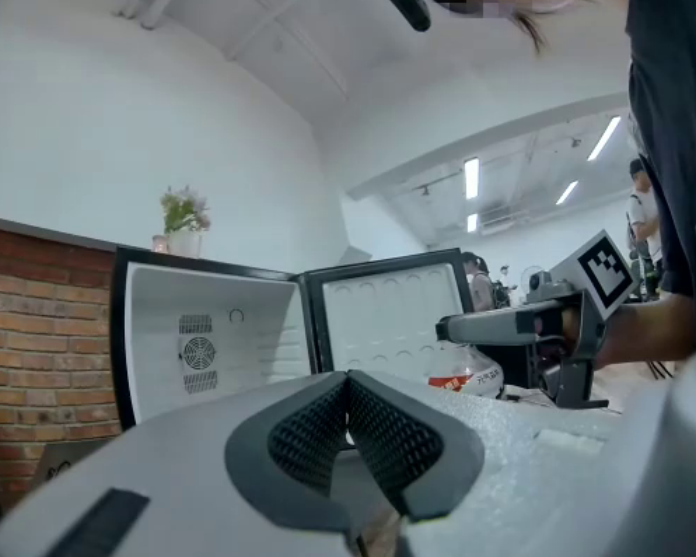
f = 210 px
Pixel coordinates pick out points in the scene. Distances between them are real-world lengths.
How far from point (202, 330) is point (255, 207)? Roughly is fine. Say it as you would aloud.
three feet
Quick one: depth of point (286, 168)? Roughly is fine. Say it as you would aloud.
five feet
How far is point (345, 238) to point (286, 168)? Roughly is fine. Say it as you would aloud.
two feet
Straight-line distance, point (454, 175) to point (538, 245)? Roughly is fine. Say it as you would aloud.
nine feet
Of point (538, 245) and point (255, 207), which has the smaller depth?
point (255, 207)
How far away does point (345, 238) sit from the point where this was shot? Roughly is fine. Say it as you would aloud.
five feet
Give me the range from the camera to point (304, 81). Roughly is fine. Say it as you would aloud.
five feet
